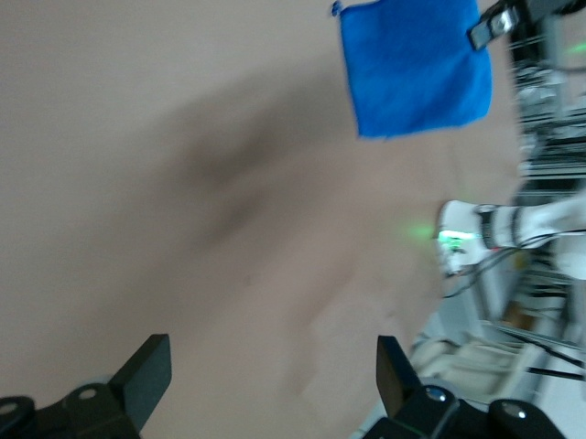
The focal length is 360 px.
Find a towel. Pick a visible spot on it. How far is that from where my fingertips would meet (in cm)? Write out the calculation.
Where the fingertips would meet: at (273, 357), depth ≈ 16.4 cm
Towel: at (417, 77), depth ≈ 37.2 cm
Ahead = object depth - fingertip depth = 37.2 - 16.4 = 20.8 cm
Right of the fingertips ≈ 13.9 cm
Down from the fingertips ≈ -21.7 cm
Total distance = √(ahead² + right² + down²) = √(20.8² + 13.9² + (-21.7)²) = 33.1 cm
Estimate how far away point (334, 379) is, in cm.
79.4
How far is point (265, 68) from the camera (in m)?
0.638
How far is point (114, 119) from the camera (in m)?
0.484
